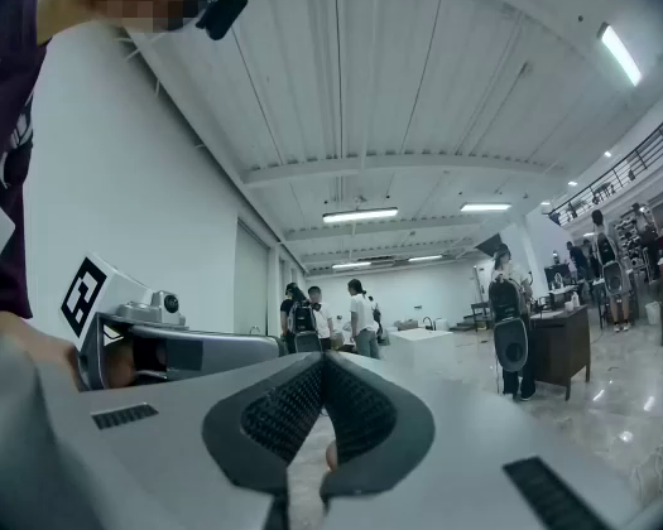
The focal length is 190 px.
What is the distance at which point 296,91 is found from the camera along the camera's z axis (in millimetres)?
1355

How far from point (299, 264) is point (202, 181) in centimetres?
376.8

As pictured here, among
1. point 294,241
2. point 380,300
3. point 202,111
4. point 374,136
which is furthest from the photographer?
point 380,300

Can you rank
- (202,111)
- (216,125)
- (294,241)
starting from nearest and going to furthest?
1. (202,111)
2. (216,125)
3. (294,241)

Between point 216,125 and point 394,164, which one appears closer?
point 216,125

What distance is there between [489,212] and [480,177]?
1846 mm

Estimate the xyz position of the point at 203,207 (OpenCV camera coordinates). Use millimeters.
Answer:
(-1266, -565, 1630)

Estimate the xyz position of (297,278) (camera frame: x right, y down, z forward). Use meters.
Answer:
(-0.933, 0.368, 5.171)

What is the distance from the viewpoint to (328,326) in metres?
3.444

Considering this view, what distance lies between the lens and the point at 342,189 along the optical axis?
2.896 m

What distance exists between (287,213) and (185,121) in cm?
231.0

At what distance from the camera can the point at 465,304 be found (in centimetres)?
505.9

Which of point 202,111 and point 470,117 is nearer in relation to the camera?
point 202,111

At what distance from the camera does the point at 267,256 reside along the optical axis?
408.2 centimetres

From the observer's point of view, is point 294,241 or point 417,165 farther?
point 294,241

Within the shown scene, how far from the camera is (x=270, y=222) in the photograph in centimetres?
330.1

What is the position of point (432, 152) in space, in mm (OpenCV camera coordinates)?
(1395, -1538, 2205)

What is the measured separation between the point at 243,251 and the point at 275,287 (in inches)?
48.29

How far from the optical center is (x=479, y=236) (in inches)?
191.53

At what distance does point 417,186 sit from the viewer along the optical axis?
9.579 ft

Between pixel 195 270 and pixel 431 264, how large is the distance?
5.718m

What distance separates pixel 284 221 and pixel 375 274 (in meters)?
3.019

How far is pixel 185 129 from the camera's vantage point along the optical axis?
1.256 meters
